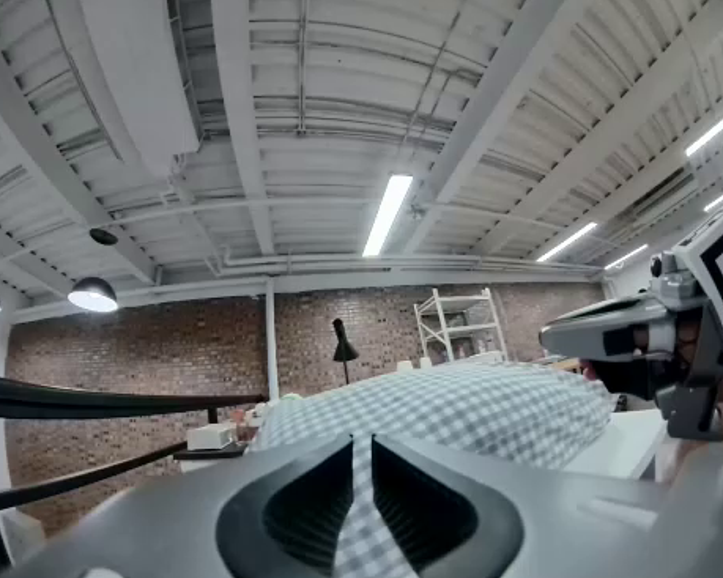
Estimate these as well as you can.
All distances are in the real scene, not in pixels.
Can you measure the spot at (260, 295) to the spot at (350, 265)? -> Roughly 1.34 m
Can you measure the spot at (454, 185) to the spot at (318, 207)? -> Roughly 1.51 m
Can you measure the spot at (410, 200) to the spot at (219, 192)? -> Roughly 2.17 m
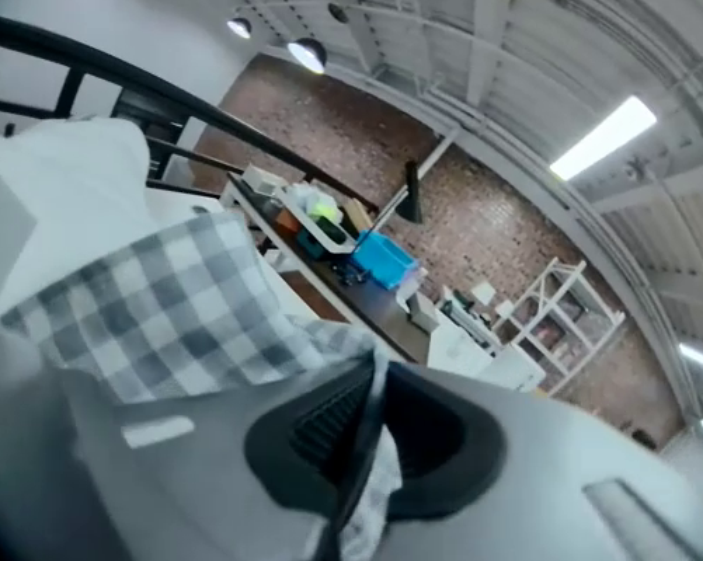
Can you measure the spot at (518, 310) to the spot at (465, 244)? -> Roughly 1.13 m
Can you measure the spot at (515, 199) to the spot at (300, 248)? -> Roughly 2.75 m
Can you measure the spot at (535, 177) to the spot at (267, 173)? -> Roughly 3.01 m
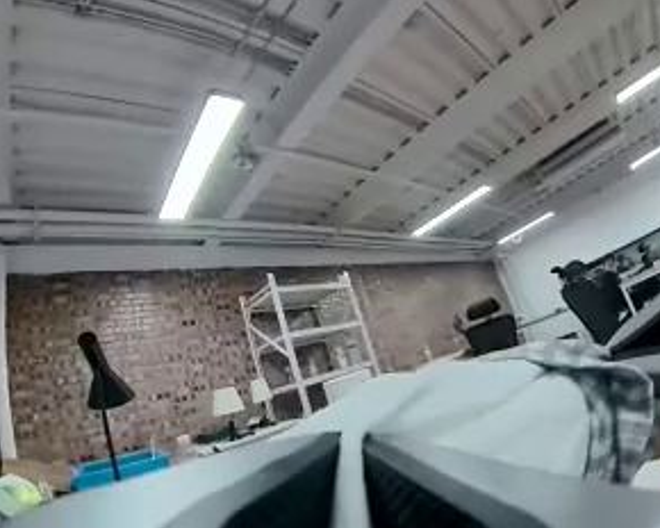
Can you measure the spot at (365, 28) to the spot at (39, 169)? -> Roughly 2.53 m
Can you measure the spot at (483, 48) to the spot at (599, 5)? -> Roughly 1.07 m
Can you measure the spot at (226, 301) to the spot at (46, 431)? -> Roughly 1.92 m
